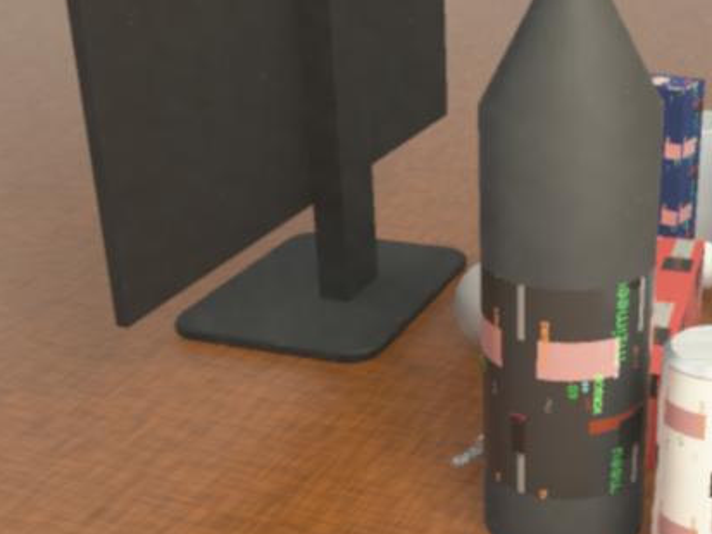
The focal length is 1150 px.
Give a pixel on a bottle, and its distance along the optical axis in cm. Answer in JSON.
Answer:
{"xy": [568, 266], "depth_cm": 52.5}

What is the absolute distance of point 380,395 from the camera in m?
0.773

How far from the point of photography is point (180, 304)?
93.8 cm

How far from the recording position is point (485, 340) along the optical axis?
576 mm

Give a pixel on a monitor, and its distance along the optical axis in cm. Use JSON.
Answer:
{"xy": [257, 102], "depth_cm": 79.3}

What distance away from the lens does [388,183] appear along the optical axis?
1.206m

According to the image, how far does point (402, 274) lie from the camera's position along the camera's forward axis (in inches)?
37.13

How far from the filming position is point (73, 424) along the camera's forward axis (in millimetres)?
763

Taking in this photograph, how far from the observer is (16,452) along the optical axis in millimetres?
734

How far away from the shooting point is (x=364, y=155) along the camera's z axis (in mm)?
893
